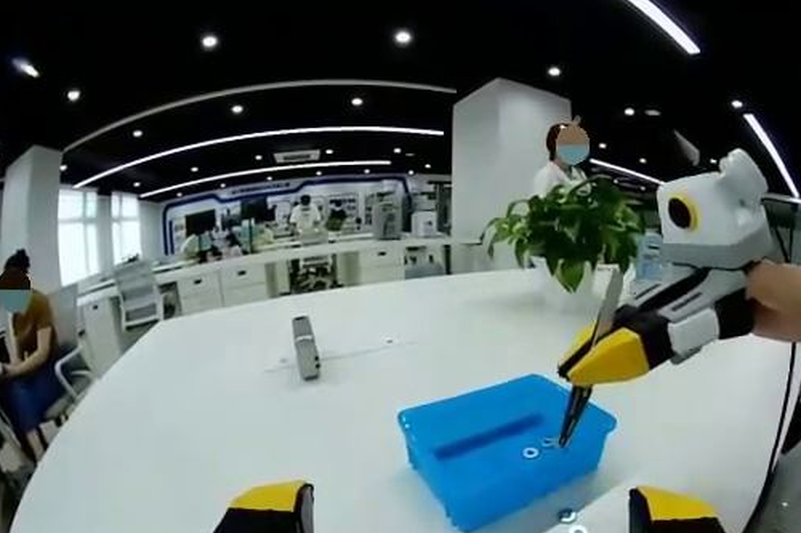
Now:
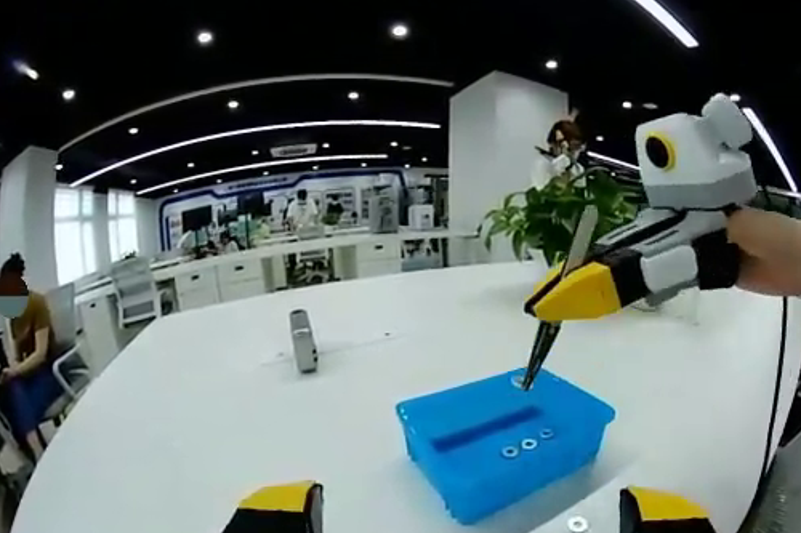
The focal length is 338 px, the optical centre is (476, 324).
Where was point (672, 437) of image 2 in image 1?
[673, 446]
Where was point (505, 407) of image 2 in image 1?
[507, 416]
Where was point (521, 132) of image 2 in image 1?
[524, 139]
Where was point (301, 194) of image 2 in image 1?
[305, 199]
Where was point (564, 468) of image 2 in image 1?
[565, 476]
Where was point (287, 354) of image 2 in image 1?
[290, 360]
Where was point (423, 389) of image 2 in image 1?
[426, 398]
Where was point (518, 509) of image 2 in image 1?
[519, 518]
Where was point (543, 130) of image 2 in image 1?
[544, 136]
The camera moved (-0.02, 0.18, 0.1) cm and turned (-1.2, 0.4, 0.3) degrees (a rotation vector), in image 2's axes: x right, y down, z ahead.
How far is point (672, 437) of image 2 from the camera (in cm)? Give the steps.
Same point in image 1: (673, 446)
Lens distortion: too large to triangulate
Depth: about 31.1 cm
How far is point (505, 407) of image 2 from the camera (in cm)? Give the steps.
Same point in image 1: (507, 416)
Lens distortion: small
Without the rotation = (507, 416) rotated by (1.2, -0.4, -0.3) degrees = (505, 408)
Shift in y = 408 - 407 = 1 px, too small to triangulate
Depth: about 35.4 cm
